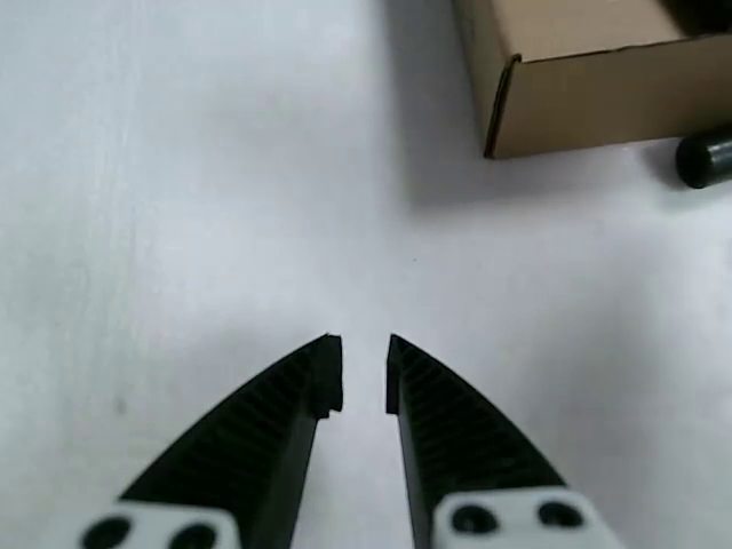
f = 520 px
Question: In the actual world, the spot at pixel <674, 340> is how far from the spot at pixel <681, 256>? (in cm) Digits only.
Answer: 2.9

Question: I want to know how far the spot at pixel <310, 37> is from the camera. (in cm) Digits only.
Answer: 21.7

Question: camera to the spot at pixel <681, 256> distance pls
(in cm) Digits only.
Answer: 16.9

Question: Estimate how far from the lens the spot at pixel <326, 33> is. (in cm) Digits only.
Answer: 21.7

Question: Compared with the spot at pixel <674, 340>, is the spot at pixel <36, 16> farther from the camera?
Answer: Yep

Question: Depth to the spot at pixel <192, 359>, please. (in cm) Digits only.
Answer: 17.2

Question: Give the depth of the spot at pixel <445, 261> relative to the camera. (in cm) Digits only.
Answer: 17.6

